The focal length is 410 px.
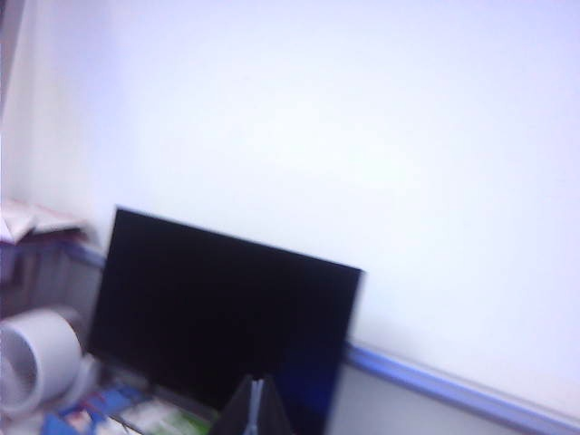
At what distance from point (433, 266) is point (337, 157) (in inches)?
10.56

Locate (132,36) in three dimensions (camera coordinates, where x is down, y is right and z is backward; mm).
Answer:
(-427, -386, -986)

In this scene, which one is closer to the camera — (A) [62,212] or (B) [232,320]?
(B) [232,320]

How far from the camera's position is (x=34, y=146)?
3.640ft

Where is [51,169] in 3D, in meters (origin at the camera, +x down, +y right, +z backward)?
(-0.122, -0.641, -1.088)

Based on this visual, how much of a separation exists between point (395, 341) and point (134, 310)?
0.512m

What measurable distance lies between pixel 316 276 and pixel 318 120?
31.5cm

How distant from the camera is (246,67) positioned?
870mm

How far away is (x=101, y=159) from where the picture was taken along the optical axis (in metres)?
1.023

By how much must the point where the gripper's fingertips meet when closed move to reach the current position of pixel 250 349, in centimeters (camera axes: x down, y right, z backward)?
(19.8, -7.0, -63.3)

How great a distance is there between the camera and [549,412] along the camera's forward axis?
649mm

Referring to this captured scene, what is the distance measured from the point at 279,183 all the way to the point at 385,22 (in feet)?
1.181

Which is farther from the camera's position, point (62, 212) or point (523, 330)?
point (62, 212)

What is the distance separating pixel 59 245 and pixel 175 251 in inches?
16.54

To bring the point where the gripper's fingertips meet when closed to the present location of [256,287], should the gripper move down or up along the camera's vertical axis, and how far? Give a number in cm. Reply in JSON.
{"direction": "down", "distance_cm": 8.9}

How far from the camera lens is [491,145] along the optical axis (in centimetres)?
69.4

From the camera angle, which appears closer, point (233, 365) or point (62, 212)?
point (233, 365)

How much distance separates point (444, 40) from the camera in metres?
0.723

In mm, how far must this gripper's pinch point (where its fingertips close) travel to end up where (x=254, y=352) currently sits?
664

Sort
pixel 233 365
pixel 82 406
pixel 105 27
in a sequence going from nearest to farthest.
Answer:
pixel 233 365, pixel 82 406, pixel 105 27

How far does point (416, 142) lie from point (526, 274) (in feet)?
0.933

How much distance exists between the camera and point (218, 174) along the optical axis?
0.894 metres

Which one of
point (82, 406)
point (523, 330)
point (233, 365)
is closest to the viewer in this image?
point (523, 330)

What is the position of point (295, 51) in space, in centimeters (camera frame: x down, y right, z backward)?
(-33.1, 0.1, -82.9)

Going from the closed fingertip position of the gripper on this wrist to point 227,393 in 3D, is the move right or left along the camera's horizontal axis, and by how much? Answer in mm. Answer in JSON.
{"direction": "left", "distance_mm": 112}

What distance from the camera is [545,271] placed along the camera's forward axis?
66.5cm

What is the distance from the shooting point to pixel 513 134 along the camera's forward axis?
68.3 centimetres
